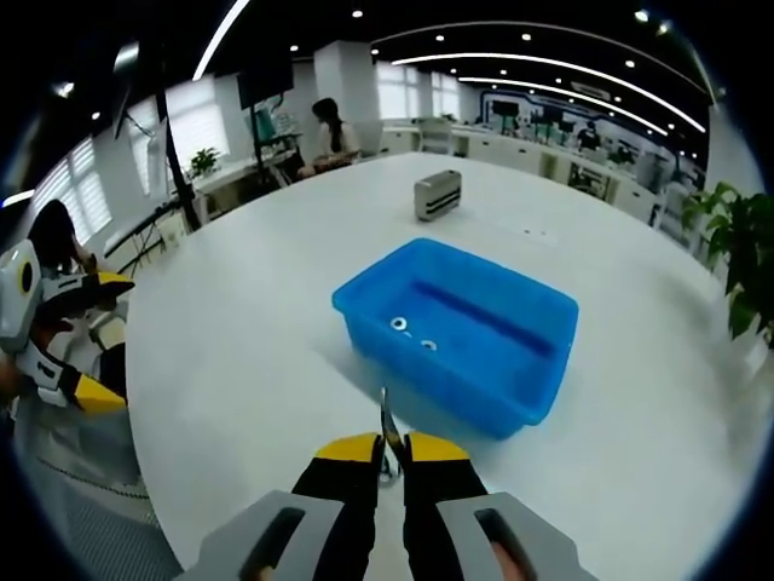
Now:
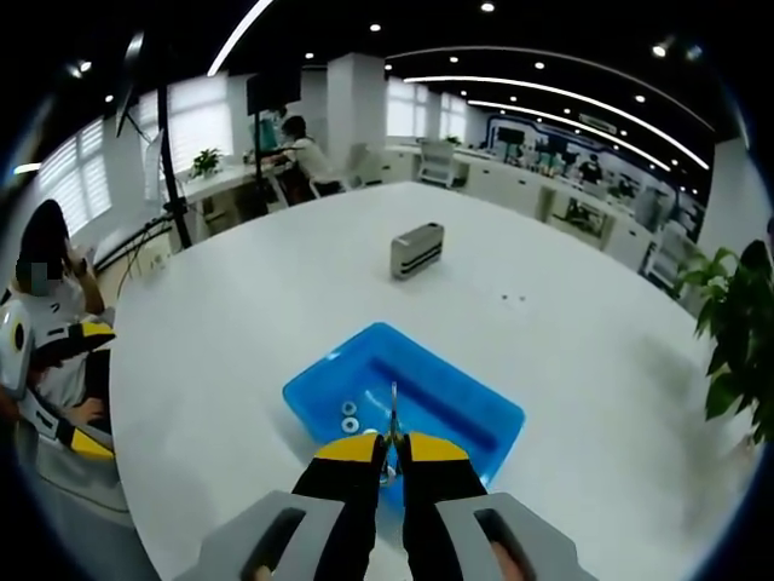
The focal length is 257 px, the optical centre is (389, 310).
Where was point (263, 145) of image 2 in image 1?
[261, 136]
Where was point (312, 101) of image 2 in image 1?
[302, 91]
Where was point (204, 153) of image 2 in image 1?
[201, 153]
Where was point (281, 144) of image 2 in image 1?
[280, 132]
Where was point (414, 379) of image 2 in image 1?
[460, 294]
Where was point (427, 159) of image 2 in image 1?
[425, 136]
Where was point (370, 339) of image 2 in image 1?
[414, 253]
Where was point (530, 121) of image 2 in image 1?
[523, 94]
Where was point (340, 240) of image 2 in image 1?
[358, 198]
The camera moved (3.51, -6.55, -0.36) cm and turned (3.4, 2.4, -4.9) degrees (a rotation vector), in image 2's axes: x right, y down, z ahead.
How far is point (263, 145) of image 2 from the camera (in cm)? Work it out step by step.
Same point in image 1: (261, 136)
Lens distortion: too large to triangulate
Depth ≈ 129.0 cm
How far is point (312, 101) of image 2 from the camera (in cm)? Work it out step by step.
Same point in image 1: (302, 91)
Lens distortion: too large to triangulate
Depth ≈ 312.3 cm
